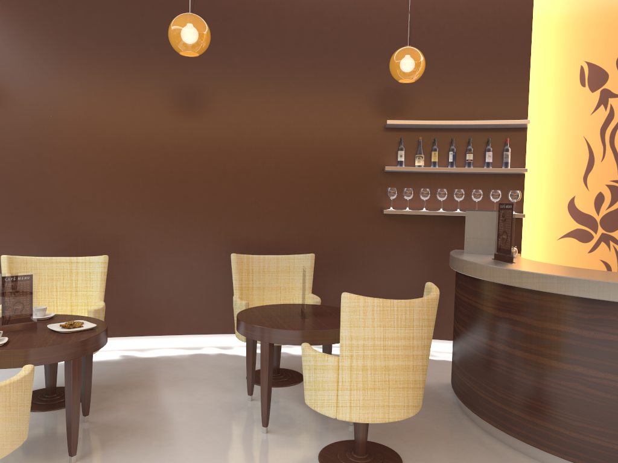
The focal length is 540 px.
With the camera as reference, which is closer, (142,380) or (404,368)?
(404,368)

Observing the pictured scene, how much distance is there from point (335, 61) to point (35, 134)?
2928 millimetres

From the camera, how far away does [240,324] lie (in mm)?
3485

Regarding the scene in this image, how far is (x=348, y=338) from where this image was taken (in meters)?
2.65

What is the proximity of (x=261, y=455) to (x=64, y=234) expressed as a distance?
3.06m

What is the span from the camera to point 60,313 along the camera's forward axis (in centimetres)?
409

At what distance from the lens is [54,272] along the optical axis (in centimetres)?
409

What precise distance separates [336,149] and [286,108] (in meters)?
0.65

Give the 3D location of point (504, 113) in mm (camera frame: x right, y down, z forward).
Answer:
(1900, -1154, 5209)

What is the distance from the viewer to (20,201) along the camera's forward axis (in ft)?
16.0

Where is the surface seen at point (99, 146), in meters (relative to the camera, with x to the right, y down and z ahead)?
(-1.98, -0.80, 5.05)

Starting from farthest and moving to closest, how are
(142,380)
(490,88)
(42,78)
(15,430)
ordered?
(490,88) → (42,78) → (142,380) → (15,430)

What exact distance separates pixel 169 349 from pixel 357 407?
295cm

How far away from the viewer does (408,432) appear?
11.3ft

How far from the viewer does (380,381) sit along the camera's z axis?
2671mm

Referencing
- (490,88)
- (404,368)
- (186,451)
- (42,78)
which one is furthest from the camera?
(490,88)

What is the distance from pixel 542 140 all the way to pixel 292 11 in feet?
9.83

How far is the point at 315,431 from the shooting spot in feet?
11.2

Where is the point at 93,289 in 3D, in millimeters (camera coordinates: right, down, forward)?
(-1630, 437, 4054)

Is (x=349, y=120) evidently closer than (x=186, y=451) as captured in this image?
No

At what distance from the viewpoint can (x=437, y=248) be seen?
5409 millimetres

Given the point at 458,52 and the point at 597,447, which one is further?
the point at 458,52

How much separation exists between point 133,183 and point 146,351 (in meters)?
1.61
